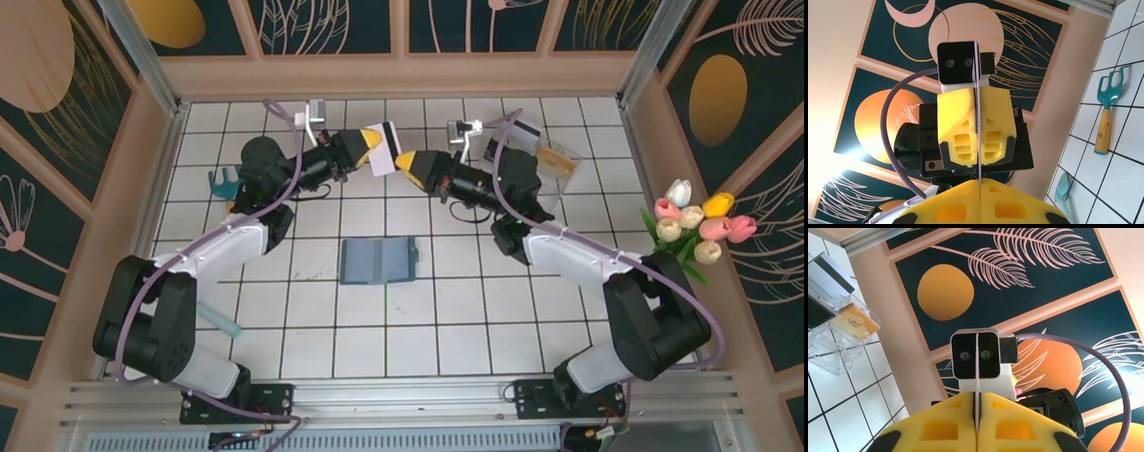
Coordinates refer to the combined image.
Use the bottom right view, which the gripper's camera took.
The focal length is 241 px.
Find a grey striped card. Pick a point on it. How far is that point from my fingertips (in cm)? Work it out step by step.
Where the fingertips would meet: pixel (977, 404), depth ≈ 9.4 cm
Grey striped card: pixel (824, 277), depth ≈ 39.8 cm
Ahead = object depth - fingertip depth = 39.8 - 9.4 = 30.4 cm
Right of the fingertips ≈ -25.1 cm
Down from the fingertips ≈ -10.1 cm
Distance = sqrt(ahead^2 + right^2 + down^2) = sqrt(30.4^2 + (-25.1)^2 + (-10.1)^2) = 40.7 cm
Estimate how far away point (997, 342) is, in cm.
20.1
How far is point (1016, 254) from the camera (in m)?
0.747
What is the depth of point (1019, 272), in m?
0.747
